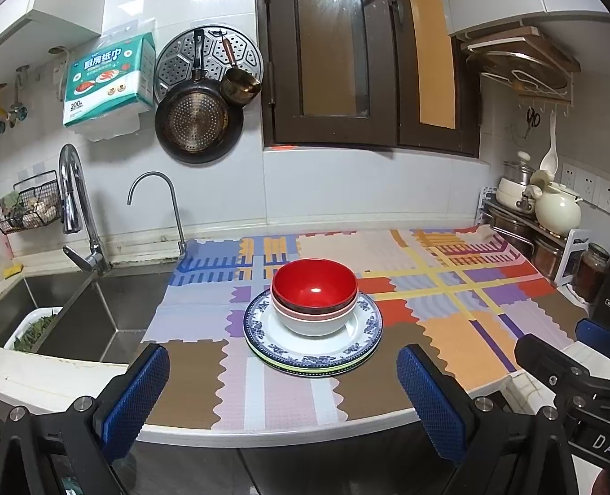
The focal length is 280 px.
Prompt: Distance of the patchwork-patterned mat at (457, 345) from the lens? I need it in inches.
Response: Around 15.1 in.

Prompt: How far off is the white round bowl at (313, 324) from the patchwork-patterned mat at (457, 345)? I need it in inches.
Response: The distance is about 9.8 in.

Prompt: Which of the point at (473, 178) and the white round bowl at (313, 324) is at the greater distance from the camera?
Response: I think the point at (473, 178).

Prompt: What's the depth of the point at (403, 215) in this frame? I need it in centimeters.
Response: Roughly 80.9 cm.

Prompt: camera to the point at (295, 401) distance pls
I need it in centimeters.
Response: Roughly 30.3 cm from the viewpoint.

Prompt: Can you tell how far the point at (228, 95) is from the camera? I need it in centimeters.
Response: Somewhere near 54.2 cm.

